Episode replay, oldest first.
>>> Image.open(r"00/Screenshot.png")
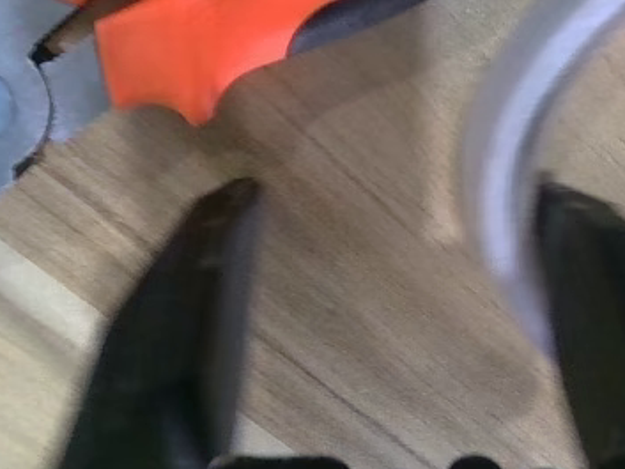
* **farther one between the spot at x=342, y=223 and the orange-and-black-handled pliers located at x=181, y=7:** The spot at x=342, y=223.
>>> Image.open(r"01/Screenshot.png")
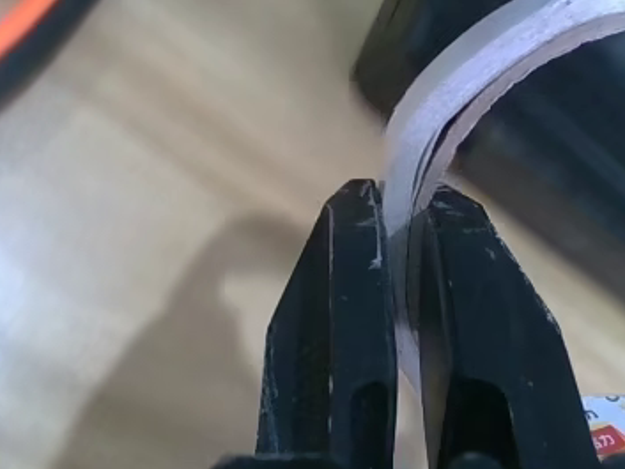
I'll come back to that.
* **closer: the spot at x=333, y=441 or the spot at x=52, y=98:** The spot at x=333, y=441.
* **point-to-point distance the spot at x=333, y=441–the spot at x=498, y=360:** 0.021 metres.
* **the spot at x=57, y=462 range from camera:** 0.159 metres.
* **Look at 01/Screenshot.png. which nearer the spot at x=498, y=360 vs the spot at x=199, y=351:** The spot at x=498, y=360.
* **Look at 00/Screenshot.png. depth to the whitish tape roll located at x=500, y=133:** 0.112 metres.
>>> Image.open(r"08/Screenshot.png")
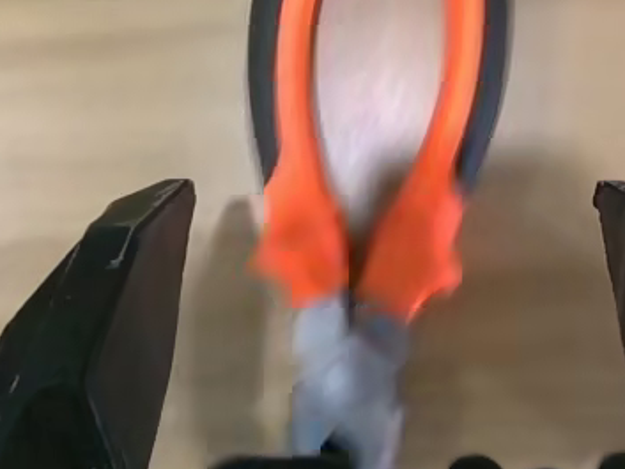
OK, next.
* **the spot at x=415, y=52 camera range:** 0.154 metres.
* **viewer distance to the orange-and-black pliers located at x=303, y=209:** 0.147 metres.
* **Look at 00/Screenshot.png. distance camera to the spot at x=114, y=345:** 0.089 metres.
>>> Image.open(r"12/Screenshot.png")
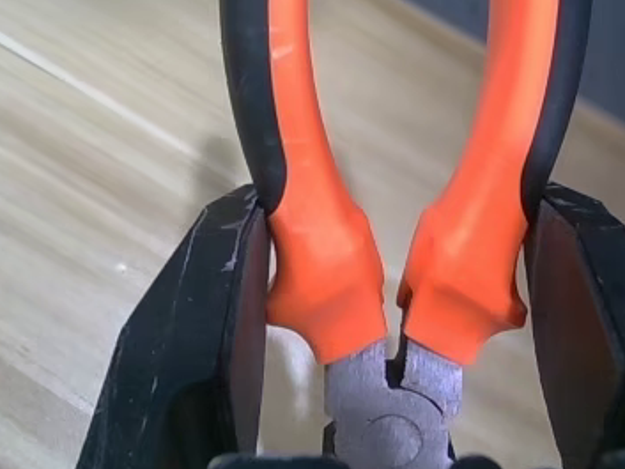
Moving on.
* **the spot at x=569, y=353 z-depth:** 0.099 metres.
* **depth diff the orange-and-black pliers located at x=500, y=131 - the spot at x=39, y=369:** -0.087 metres.
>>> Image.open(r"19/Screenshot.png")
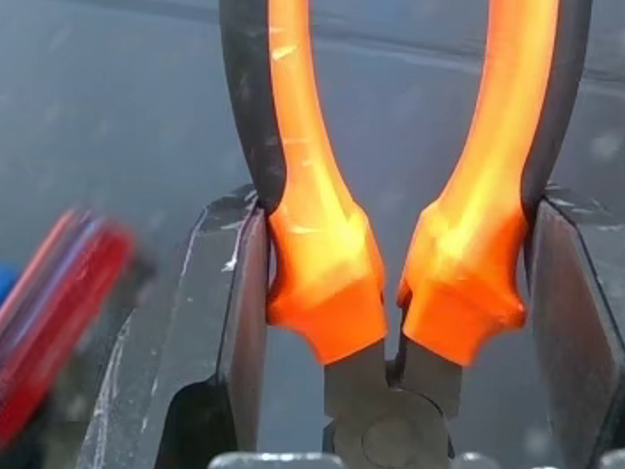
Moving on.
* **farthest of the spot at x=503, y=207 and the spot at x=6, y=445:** The spot at x=6, y=445.
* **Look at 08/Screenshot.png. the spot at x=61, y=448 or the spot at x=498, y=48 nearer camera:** The spot at x=61, y=448.
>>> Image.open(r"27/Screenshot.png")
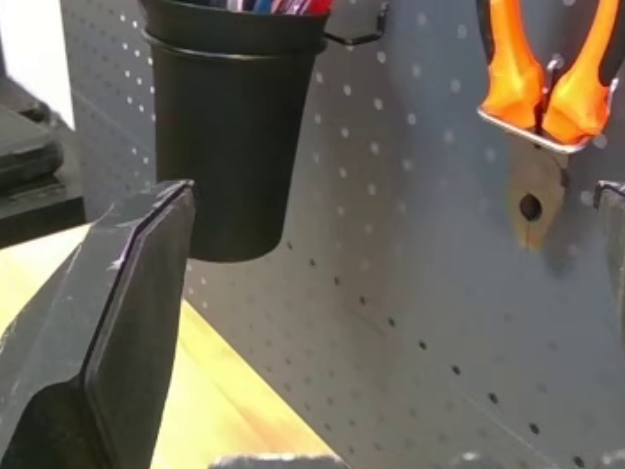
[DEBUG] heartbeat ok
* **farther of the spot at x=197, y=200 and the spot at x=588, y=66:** The spot at x=197, y=200.
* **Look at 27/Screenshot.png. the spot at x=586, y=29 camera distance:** 0.246 metres.
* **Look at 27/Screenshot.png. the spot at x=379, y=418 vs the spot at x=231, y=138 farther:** The spot at x=379, y=418.
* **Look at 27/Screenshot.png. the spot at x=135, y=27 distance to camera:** 0.560 metres.
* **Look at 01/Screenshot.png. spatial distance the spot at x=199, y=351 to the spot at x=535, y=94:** 0.133 metres.
